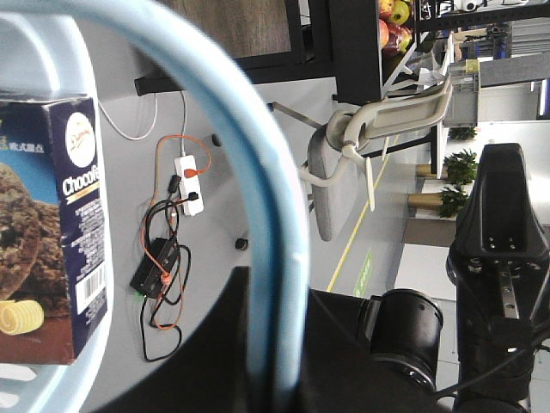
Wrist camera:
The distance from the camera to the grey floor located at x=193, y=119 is 64.6 inches.
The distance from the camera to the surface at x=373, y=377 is 2.6 inches.
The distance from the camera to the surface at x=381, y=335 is 16.1 inches.
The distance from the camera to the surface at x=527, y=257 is 11.6 inches.
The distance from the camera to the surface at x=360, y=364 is 2.8 inches.
